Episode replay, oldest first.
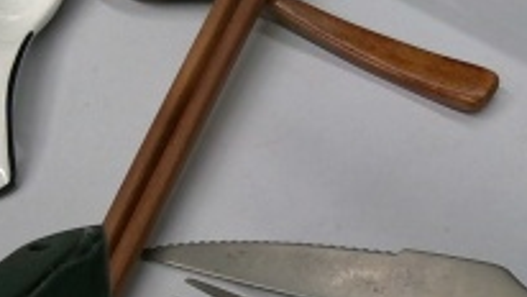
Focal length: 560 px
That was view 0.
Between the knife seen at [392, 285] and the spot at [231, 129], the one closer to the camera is the knife seen at [392, 285].
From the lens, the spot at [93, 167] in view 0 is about 181 mm away.
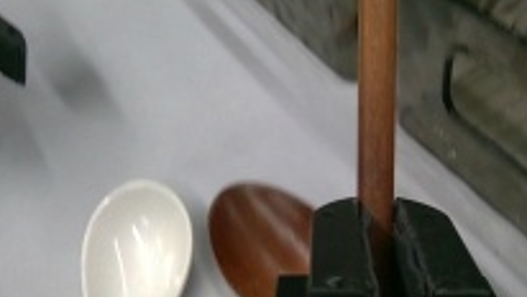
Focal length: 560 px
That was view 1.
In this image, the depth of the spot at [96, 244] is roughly 207 mm.
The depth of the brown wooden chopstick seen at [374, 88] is 94 mm.
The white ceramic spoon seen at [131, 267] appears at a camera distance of 199 mm.
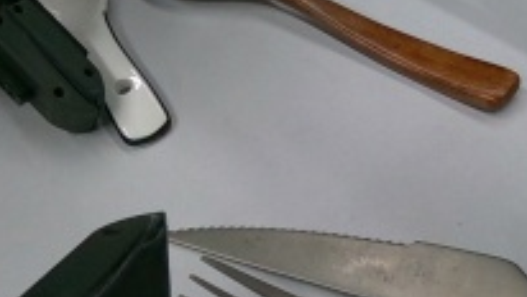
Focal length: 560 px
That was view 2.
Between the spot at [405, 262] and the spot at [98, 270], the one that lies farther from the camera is the spot at [405, 262].
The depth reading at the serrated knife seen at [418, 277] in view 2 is 134 mm.
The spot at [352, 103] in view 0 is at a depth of 177 mm.
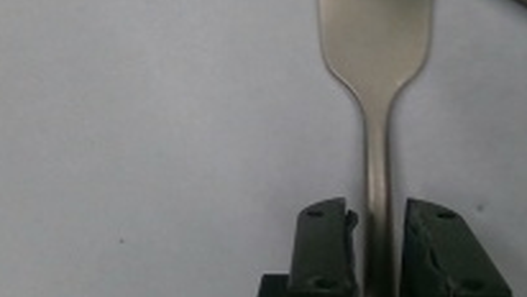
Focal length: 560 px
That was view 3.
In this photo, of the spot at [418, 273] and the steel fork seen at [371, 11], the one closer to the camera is the spot at [418, 273].
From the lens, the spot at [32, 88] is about 125 mm away.
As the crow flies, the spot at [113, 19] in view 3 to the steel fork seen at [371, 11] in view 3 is 54 mm.
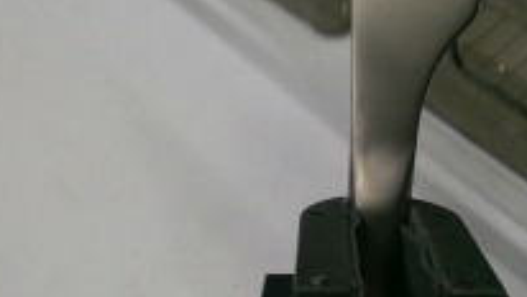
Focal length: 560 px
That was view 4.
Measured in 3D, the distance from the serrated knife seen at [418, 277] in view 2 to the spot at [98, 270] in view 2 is 86 mm.
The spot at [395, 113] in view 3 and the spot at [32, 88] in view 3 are 77 mm apart.
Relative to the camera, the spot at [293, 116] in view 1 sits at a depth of 255 mm.
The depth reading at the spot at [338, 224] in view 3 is 86 mm.
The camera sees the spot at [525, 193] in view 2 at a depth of 144 mm.
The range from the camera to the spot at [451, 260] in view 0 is 133 mm.
